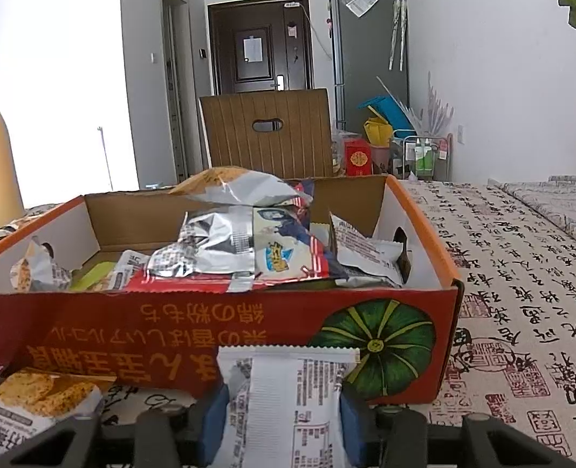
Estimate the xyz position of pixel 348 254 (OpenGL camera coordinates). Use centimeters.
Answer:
(3.3, -1.1, -22.1)

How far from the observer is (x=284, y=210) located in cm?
20.2

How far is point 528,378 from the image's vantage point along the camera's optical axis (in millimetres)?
193

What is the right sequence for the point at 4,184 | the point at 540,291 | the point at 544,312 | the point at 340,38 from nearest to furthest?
1. the point at 544,312
2. the point at 540,291
3. the point at 4,184
4. the point at 340,38

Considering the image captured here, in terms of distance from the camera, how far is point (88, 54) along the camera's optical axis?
242.8 cm

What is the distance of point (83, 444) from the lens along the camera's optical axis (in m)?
0.07

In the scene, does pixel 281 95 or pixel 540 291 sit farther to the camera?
pixel 281 95

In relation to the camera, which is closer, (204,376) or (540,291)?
(204,376)

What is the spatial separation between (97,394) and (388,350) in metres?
0.14

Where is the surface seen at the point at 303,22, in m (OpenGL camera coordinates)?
(0.190, 2.505, -4.251)

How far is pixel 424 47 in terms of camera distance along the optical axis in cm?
229.2

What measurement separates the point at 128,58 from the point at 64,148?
818 millimetres

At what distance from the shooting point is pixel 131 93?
2629 millimetres

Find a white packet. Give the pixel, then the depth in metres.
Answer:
(281, 447), 0.112 metres

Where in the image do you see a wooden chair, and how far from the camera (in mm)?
[267, 134], 1193 mm

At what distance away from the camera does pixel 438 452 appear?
0.08m

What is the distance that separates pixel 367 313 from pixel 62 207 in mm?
332

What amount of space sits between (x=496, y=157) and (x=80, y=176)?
8.940 feet

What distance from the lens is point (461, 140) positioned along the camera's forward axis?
5.730 ft
